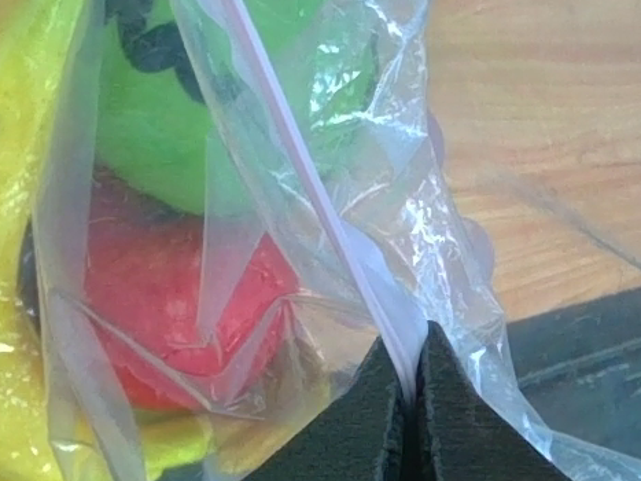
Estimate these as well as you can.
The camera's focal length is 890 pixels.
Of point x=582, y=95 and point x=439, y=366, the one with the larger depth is point x=582, y=95.
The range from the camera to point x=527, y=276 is 44.7 centimetres.
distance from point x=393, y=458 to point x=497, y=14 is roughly 34.4 centimetres
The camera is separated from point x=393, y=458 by 9.3 centimetres.
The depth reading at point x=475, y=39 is 40.1 centimetres.
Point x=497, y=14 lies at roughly 40.4 centimetres from the camera.
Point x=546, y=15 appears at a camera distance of 41.6 centimetres.
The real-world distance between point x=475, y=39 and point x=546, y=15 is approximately 4.3 centimetres.
